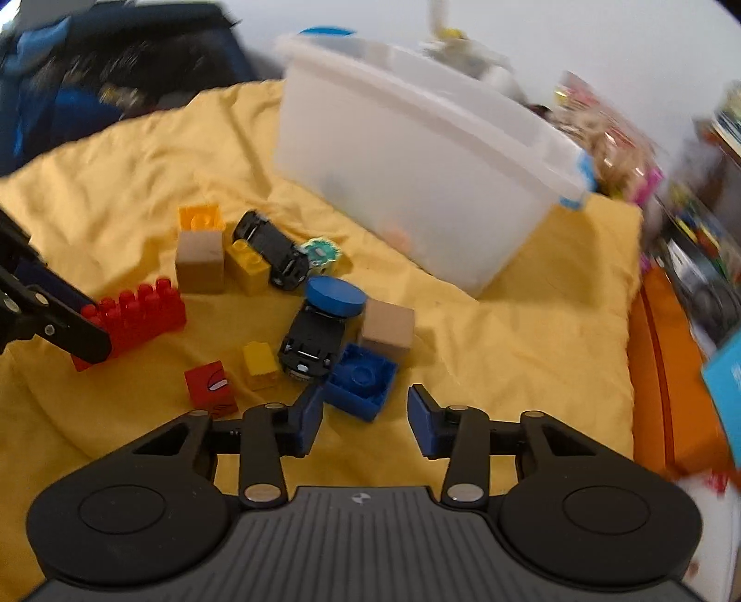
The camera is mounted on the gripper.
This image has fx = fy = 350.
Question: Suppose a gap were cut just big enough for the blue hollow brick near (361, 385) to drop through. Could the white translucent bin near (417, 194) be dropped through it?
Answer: No

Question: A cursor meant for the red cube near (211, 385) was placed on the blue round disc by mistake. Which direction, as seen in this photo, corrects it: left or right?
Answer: Left

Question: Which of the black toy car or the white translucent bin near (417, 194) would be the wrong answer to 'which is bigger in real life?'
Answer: The black toy car

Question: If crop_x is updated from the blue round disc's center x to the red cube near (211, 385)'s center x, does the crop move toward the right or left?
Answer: Left

